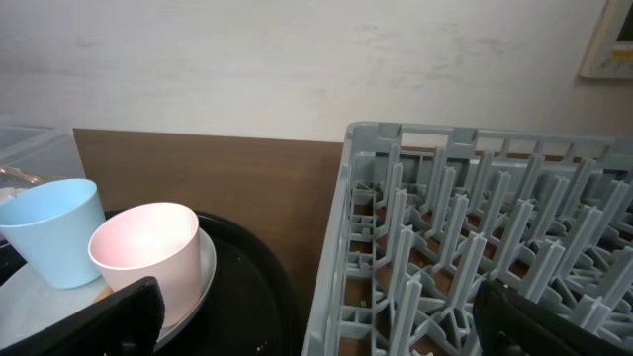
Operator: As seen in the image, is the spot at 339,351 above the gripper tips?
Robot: No
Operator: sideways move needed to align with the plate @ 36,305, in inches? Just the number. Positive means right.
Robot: -9.9
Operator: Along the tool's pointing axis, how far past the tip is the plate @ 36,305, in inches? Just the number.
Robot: 5.5
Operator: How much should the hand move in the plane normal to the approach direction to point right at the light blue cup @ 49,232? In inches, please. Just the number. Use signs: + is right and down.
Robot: -8.4, 3.0
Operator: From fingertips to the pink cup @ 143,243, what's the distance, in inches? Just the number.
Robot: 9.2
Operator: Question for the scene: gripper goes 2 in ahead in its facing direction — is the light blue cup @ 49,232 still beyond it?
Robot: Yes
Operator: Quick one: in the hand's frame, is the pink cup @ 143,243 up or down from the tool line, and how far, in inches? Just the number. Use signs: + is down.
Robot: 3.7
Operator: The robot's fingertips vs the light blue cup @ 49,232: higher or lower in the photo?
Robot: Lower
